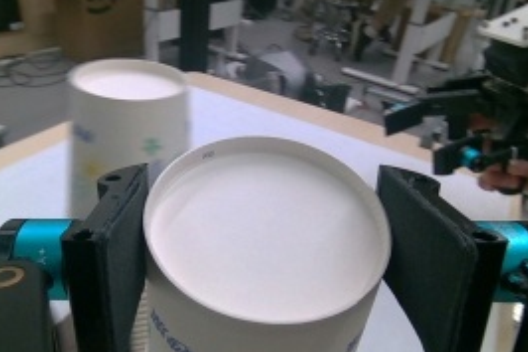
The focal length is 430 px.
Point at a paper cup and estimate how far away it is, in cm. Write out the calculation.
Location: (130, 106)
Opposite edges: (73, 139), (188, 137)
Size in the image = √((188 − 73)² + (139 − 137)²) = 115 px
Real size ≈ 5.2 cm
Distance = focal length × real size / size in the image = 430 × 5.2 / 115 = 19.4 cm
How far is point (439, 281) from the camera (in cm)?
7.9
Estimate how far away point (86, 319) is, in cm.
7.8
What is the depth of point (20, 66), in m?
2.514
